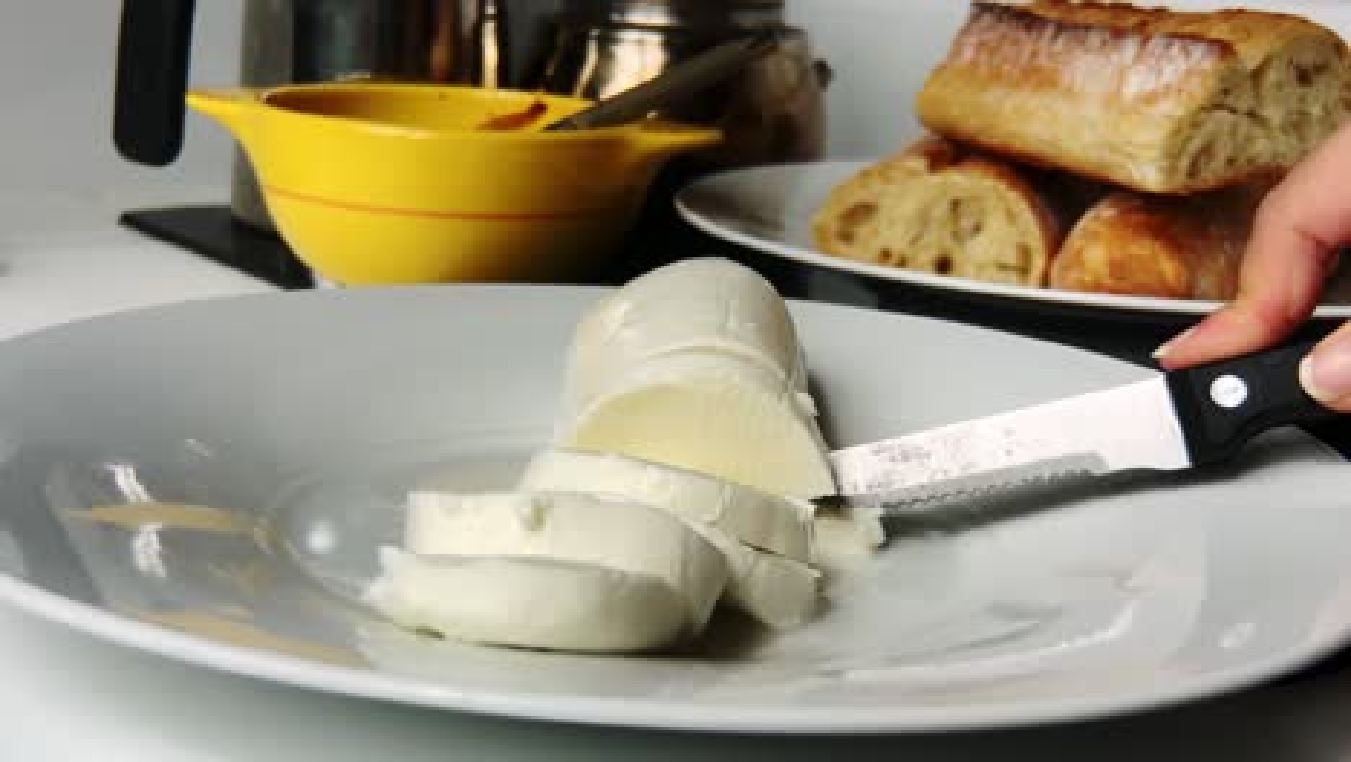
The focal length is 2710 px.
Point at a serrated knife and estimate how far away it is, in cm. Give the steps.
Location: (1086, 437)
Edges: (838, 483), (1300, 391)
Apparent size = sqrt((1300 - 838)^2 + (483 - 391)^2) = 471 px
Physical size ≈ 12.2 cm
Depth = focal length * physical size / apparent size = 2710 * 12.2 / 471 = 70.2 cm
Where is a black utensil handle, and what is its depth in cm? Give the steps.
Location: (1242, 399)
Edges: (1179, 419), (1297, 382)
Apparent size = sqrt((1297 - 1179)^2 + (419 - 382)^2) = 124 px
Physical size ≈ 3.2 cm
Depth = focal length * physical size / apparent size = 2710 * 3.2 / 124 = 69.9 cm
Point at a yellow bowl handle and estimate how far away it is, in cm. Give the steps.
Location: (671, 137)
Edges: (630, 134), (720, 137)
Apparent size = sqrt((720 - 630)^2 + (137 - 134)^2) = 90 px
Physical size ≈ 3.1 cm
Depth = focal length * physical size / apparent size = 2710 * 3.1 / 90 = 93.3 cm
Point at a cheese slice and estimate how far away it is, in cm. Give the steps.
Location: (573, 538)
Edges: (408, 506), (726, 567)
Apparent size = sqrt((726 - 408)^2 + (567 - 506)^2) = 324 px
Physical size ≈ 7.3 cm
Depth = focal length * physical size / apparent size = 2710 * 7.3 / 324 = 61.1 cm
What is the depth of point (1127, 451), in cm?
69.8
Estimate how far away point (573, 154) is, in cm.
90.4
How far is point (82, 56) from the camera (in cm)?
115.5
